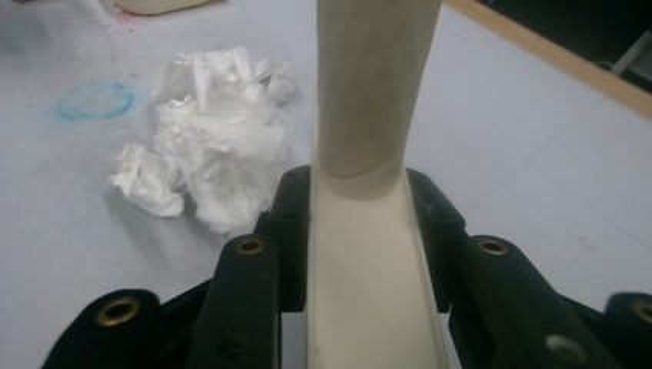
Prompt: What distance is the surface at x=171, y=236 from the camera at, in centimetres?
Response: approx. 18.3 centimetres

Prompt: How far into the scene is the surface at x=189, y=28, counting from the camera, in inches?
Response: approx. 12.3 inches

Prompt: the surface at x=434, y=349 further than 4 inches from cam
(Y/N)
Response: N

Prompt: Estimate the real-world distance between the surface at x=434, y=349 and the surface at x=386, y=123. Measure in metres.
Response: approx. 0.052 metres

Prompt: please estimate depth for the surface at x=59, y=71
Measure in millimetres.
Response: approx. 256 millimetres

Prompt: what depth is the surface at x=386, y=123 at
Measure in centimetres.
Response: approx. 8.4 centimetres

